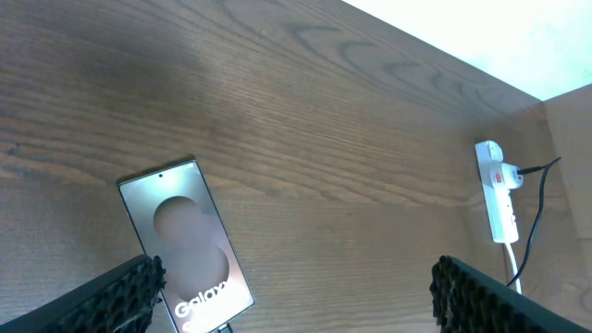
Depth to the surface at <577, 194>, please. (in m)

About 0.826m.

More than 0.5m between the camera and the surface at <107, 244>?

No.

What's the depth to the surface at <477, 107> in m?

About 0.688m.

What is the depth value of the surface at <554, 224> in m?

About 0.758m.

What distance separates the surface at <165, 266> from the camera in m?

About 0.276m.

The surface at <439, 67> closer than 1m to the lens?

Yes.

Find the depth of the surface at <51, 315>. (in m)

About 0.060m.

